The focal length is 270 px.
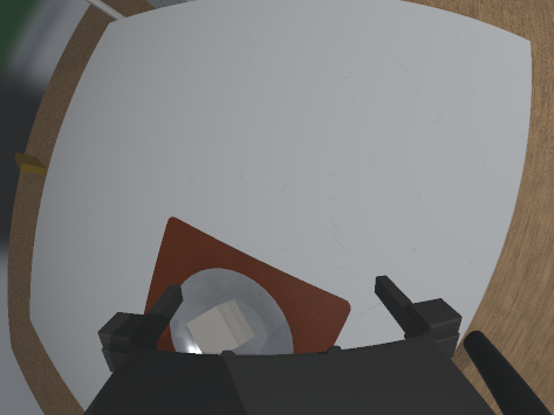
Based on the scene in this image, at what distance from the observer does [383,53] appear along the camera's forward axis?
0.910 ft

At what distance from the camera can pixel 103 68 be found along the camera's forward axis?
1.771ft

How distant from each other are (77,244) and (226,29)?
0.533 m

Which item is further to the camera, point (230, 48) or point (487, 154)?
point (230, 48)

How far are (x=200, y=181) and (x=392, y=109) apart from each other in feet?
0.850

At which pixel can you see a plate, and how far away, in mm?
[248,304], 306 mm

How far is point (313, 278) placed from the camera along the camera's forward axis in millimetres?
286

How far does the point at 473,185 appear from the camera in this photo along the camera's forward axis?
0.751 feet

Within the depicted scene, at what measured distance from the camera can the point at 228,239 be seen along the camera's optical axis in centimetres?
33.2

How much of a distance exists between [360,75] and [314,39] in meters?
0.089

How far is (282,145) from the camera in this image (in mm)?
317

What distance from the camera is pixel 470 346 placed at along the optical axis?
682 millimetres

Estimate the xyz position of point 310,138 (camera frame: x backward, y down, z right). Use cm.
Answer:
(-30.4, -7.9, 3.9)

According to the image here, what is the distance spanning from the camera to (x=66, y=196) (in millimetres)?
535

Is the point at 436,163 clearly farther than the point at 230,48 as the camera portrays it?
No

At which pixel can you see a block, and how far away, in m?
[220, 329], 0.275 m

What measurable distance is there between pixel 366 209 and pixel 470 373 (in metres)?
1.011

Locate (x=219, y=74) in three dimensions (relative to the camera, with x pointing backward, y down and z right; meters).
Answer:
(-0.370, -0.201, -0.085)

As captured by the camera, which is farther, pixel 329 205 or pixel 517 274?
pixel 517 274
